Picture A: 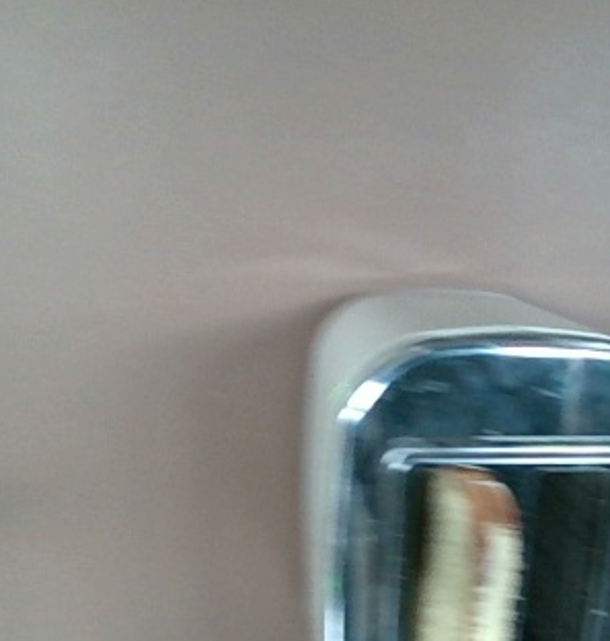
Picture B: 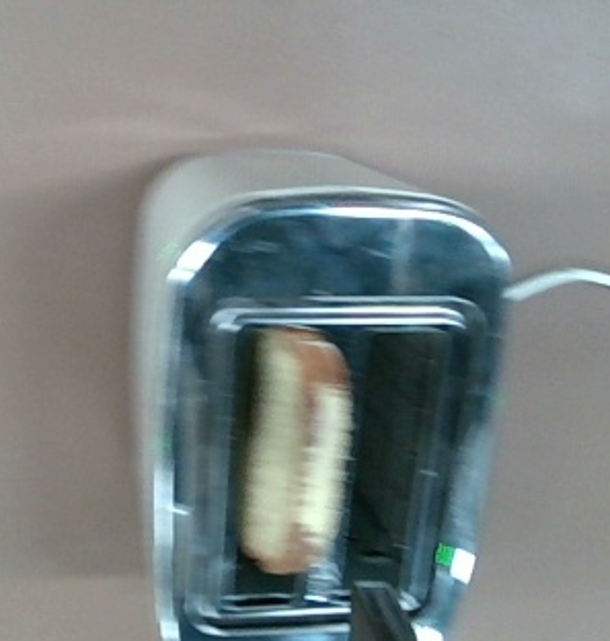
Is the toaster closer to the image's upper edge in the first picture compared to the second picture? no
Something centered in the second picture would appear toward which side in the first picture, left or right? right
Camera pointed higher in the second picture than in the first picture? no
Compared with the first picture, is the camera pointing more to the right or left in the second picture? right
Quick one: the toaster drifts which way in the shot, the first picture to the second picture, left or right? left
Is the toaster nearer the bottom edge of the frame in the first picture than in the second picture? yes
